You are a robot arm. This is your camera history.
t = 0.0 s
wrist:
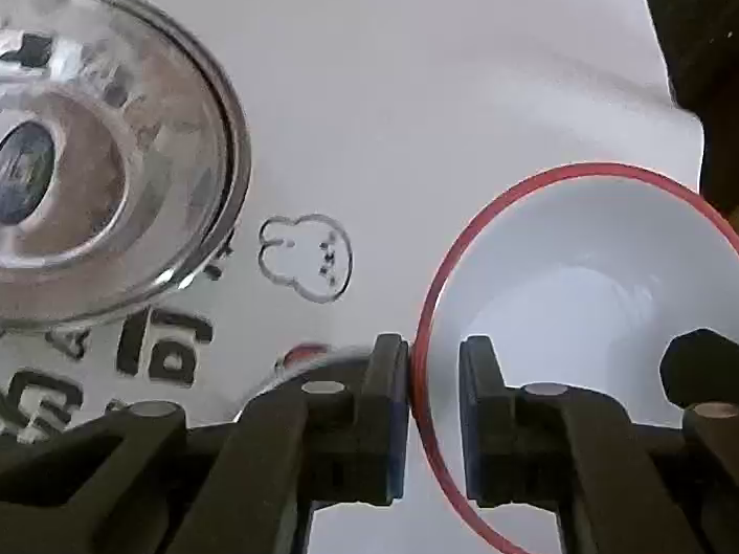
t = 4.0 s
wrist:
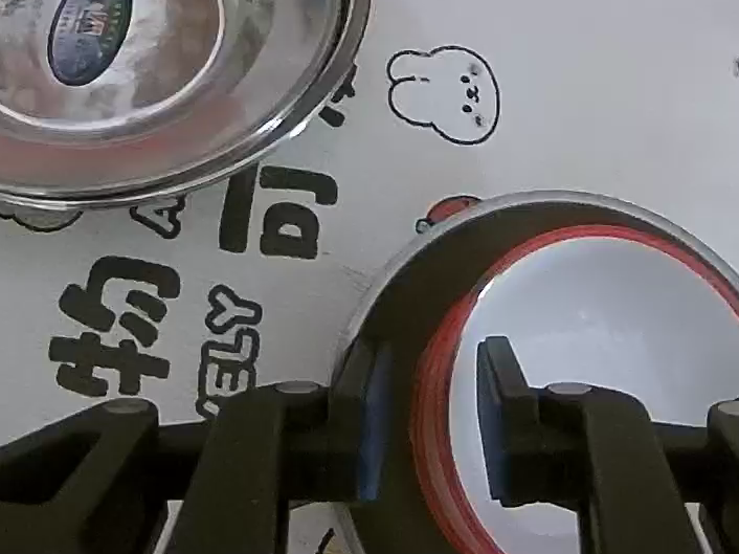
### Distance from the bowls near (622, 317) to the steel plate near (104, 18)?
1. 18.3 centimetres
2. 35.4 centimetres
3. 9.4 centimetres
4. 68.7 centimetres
1

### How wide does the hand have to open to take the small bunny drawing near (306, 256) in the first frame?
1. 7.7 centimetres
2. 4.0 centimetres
2

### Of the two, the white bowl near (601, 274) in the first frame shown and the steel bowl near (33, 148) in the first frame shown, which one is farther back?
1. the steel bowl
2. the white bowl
1

